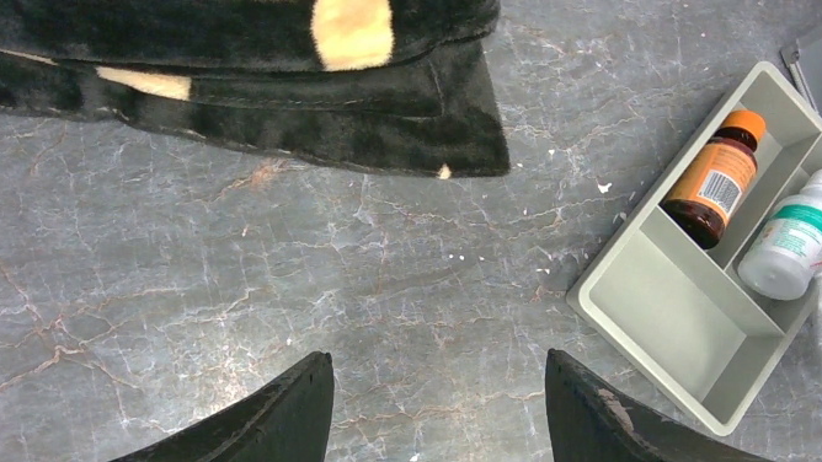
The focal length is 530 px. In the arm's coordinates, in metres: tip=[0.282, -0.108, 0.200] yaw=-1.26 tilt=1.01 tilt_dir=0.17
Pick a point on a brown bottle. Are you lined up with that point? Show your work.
Brown bottle: pixel (714, 178)
Where the gripper would land, going straight down: (372, 360)
Error right in the image ≈ 0.218 m
Error up in the image ≈ 0.117 m
Image right, in the arm's axes = (cos(yaw), sin(yaw)) = (cos(-1.26), sin(-1.26)) = (0.306, -0.952)
Image up, in the arm's axes = (-sin(yaw), cos(yaw)) = (0.952, 0.306)
Move = error right × image right + error up × image up = 0.218 × (0.306, -0.952) + 0.117 × (0.952, 0.306) = (0.178, -0.172) m
Goal = tip + move = (0.282, -0.108) + (0.178, -0.172) = (0.460, -0.280) m
Distance to move = √(0.178² + (-0.172)²) = 0.248 m
Lined up (within 0.02 m)? 0.248 ≥ 0.02, so no
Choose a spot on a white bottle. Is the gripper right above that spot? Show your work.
White bottle: pixel (794, 235)
Where the gripper would land, going straight down: (372, 360)
Error right in the image ≈ 0.284 m
Error up in the image ≈ 0.083 m
Image right, in the arm's axes = (cos(yaw), sin(yaw)) = (cos(-1.26), sin(-1.26)) = (0.306, -0.952)
Image up, in the arm's axes = (-sin(yaw), cos(yaw)) = (0.952, 0.306)
Move = error right × image right + error up × image up = 0.284 × (0.306, -0.952) + 0.083 × (0.952, 0.306) = (0.166, -0.245) m
Goal = tip + move = (0.282, -0.108) + (0.166, -0.245) = (0.448, -0.353) m
Distance to move = √(0.166² + (-0.245)²) = 0.296 m
Lined up (within 0.02 m)? 0.296 ≥ 0.02, so no
